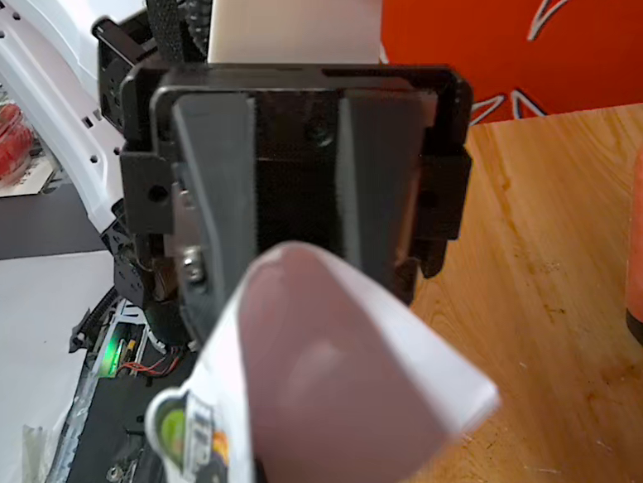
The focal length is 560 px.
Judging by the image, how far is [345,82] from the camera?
0.14 metres

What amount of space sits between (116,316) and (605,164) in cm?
51.0

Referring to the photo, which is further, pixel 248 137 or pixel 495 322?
pixel 495 322

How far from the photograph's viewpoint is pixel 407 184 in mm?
129

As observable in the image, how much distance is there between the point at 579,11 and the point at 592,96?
0.358 feet

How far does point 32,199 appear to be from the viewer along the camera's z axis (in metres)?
0.71

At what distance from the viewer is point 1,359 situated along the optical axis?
1.686ft

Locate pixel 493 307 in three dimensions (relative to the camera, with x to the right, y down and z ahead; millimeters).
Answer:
(136, 47, 494)

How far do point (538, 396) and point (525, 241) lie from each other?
5.98 inches

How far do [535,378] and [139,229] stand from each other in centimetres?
36.0

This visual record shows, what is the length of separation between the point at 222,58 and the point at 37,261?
0.56 meters

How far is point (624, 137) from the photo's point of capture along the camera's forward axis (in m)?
0.63

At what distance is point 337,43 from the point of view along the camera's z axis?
158 mm

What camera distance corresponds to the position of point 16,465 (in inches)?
17.07

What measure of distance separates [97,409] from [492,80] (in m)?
0.57

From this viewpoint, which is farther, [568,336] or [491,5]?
[491,5]

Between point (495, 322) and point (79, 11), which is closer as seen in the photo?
point (79, 11)

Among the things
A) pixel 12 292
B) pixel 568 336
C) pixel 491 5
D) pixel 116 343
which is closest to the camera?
pixel 568 336

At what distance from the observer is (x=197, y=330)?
113 millimetres

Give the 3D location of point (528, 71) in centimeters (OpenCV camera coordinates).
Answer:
(24.6, -19.7, 71.1)

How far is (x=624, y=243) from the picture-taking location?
52.7cm

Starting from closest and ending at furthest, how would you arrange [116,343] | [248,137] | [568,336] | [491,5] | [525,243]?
[248,137], [568,336], [116,343], [525,243], [491,5]

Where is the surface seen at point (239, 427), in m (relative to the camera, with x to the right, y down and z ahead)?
(-0.013, 0.025, 0.085)
